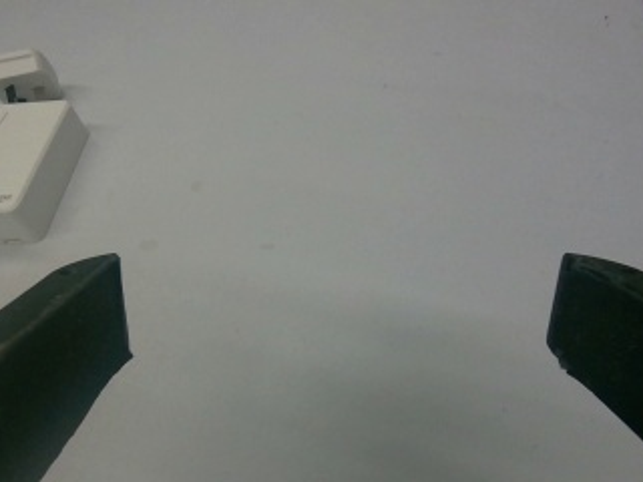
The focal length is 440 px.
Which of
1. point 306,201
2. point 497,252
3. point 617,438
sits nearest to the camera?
point 617,438

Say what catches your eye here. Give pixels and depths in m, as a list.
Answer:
- plug [21,75]: 0.256 m

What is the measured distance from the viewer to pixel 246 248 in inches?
8.06

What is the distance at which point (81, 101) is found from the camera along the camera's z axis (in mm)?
292

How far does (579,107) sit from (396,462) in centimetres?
23.1

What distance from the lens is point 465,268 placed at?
19.4cm

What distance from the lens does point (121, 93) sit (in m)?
0.296

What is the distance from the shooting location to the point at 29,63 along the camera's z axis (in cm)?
25.9

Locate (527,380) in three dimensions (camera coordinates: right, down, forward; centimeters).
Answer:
(7.4, 5.1, 16.2)

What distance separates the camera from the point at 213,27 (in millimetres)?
356

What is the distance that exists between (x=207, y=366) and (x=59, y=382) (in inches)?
4.11

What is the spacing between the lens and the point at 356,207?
0.219m

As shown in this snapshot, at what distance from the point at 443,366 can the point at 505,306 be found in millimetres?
39

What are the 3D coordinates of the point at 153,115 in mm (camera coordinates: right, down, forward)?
(-109, -82, 277)

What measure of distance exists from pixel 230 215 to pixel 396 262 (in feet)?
0.280

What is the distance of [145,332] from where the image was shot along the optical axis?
0.177m

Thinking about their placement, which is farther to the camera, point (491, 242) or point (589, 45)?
point (589, 45)

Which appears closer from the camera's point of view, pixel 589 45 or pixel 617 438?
pixel 617 438
